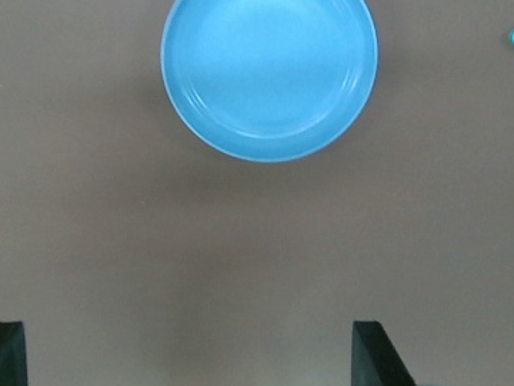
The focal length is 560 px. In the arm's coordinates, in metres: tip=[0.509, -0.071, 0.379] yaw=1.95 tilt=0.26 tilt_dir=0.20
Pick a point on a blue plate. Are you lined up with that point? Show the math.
Blue plate: at (270, 36)
Going straight down, the gripper lands at: (232, 55)
Offset right in the picture ~ 0.036 m
Offset up in the picture ~ 0.018 m
Picture right, in the arm's axes = (cos(yaw), sin(yaw)) = (cos(1.95), sin(1.95)) = (-0.370, 0.929)
Picture up, in the arm's axes = (-sin(yaw), cos(yaw)) = (-0.929, -0.370)
Move = offset right * picture right + offset up * picture up = 0.036 * (-0.370, 0.929) + 0.018 * (-0.929, -0.370) = (-0.030, 0.027) m
Target = tip + move = (0.509, -0.071) + (-0.030, 0.027) = (0.479, -0.044) m
Length of the move = sqrt((-0.030)**2 + 0.027**2) = 0.040 m
Lined up (within 0.02 m)? 0.040 >= 0.02, so no
